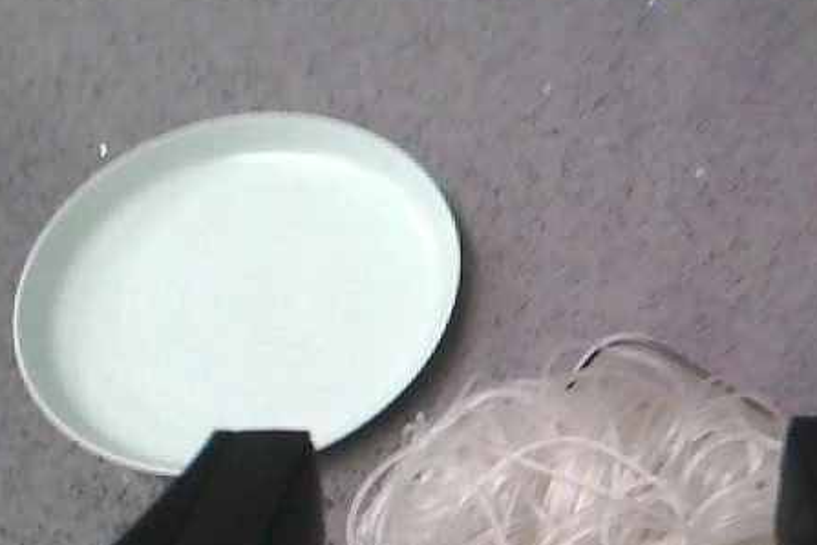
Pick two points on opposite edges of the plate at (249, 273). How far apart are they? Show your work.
True size ~ 18.4 cm
Edges: (13, 327), (458, 249)
Apparent size = sqrt((458 - 13)**2 + (327 - 249)**2) = 452 px
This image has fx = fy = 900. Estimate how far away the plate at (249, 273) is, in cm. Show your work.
Depth = focal length * true size / apparent size = 900 * 18.4 / 452 = 36.6 cm
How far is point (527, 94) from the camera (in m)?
0.473
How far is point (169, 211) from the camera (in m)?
0.424
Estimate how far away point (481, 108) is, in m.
0.466
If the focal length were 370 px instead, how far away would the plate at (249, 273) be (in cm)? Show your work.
Depth = focal length * true size / apparent size = 370 * 18.4 / 452 = 15.1 cm
